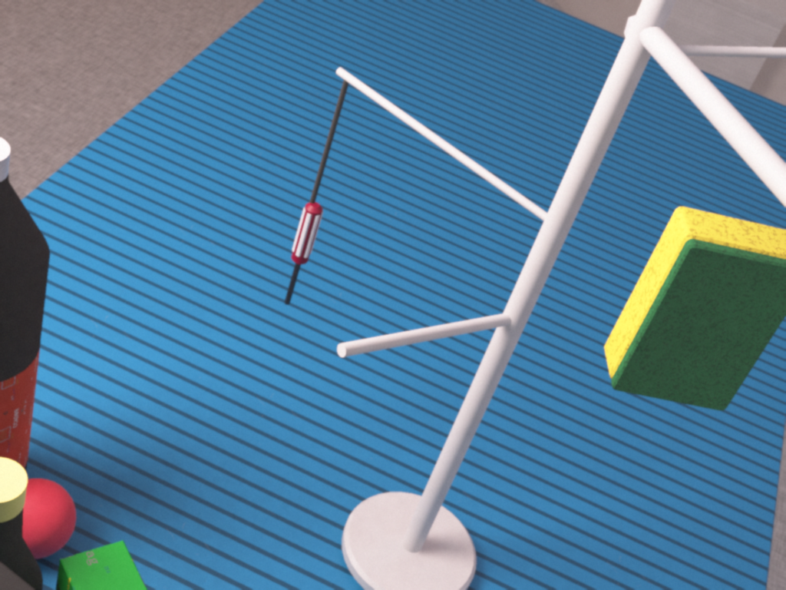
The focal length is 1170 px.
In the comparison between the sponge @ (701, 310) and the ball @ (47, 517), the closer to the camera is the sponge.
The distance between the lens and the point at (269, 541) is 91.6 cm.
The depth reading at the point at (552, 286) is 127.0 cm.
